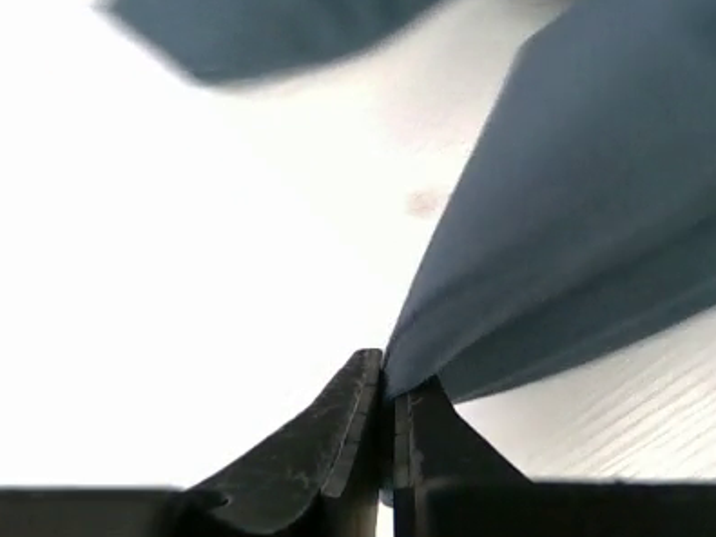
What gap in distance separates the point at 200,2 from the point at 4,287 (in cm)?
14.0

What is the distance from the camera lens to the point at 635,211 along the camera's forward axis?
19.3 cm

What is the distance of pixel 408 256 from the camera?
25.4 centimetres

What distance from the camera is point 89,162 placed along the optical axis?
28.4 centimetres

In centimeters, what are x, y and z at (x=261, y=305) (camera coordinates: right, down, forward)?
(-3.5, 1.4, 27.0)

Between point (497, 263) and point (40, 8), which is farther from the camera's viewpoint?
point (40, 8)

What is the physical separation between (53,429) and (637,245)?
23.8cm

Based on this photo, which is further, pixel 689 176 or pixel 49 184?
pixel 49 184

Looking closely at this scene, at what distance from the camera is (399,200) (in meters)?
0.253

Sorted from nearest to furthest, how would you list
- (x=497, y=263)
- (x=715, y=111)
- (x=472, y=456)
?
1. (x=472, y=456)
2. (x=497, y=263)
3. (x=715, y=111)

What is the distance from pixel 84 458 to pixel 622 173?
0.772 feet

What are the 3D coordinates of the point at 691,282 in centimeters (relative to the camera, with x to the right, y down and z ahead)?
(11.0, 0.4, 22.4)

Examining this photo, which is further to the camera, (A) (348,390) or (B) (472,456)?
(A) (348,390)

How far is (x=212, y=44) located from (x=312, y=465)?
209 mm

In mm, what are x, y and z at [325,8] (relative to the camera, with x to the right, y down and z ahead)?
(-11, -90, 249)

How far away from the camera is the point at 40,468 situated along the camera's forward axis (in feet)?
0.985

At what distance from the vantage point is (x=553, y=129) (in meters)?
0.176

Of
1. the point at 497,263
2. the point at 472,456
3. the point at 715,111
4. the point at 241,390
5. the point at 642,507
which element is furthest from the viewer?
the point at 241,390

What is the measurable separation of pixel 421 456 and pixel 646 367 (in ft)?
0.571

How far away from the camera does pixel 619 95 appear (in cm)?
18.0

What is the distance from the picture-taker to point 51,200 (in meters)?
0.290

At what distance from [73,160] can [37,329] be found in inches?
2.74

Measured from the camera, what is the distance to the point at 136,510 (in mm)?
35
